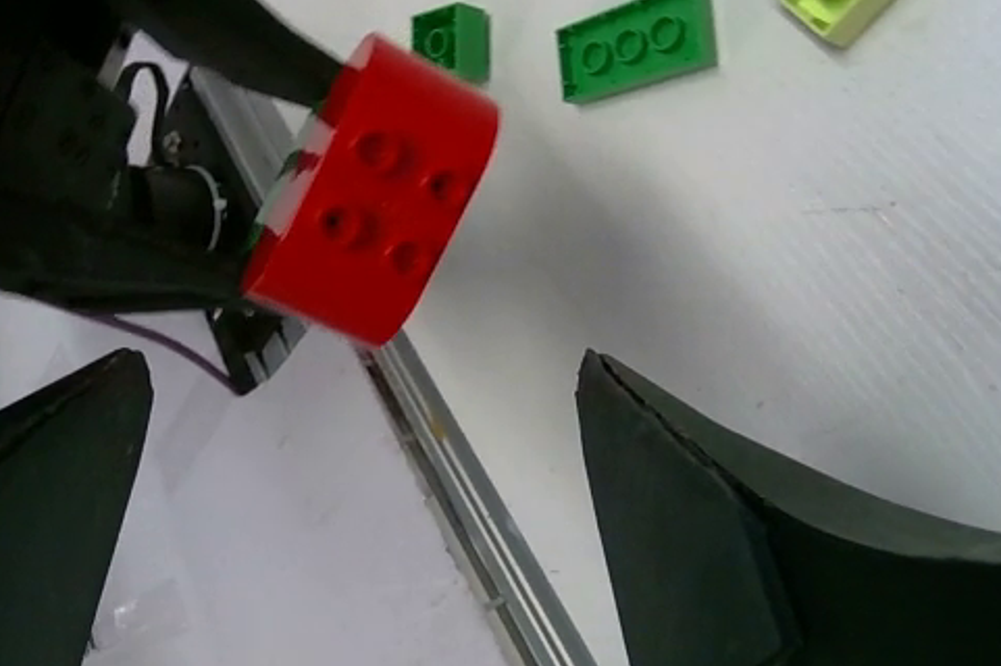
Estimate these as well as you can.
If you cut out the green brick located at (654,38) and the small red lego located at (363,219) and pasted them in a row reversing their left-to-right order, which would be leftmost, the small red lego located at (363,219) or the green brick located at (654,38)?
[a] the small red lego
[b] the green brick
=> b
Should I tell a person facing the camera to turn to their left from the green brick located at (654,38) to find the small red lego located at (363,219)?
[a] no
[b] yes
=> a
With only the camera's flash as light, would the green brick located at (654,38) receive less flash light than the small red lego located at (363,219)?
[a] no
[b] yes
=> b
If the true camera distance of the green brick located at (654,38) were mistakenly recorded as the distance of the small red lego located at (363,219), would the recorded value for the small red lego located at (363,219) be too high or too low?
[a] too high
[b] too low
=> a
